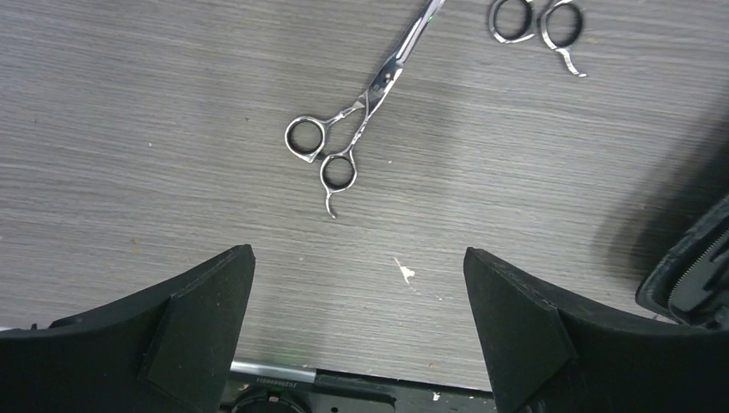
**Question:** Can you tell how far the spot at x=64, y=275 is from the camera? Answer in a sentence.
**Answer:** It's 280 mm away.

**Question:** Determine whether the spot at x=221, y=329 is positioned farther from the camera than the spot at x=438, y=73. Return a boolean.
**Answer:** false

**Question:** How far off is the spot at x=205, y=395 from the spot at x=376, y=21? Tell me briefly.
**Answer:** Around 204 mm.

**Question:** So how far away from us is the spot at x=517, y=53 in this picture? Tell me briefly.
**Answer:** 221 mm from the camera.

**Question:** what depth is the spot at x=186, y=348 at
Answer in a sentence.
**Answer:** It's about 92 mm away.

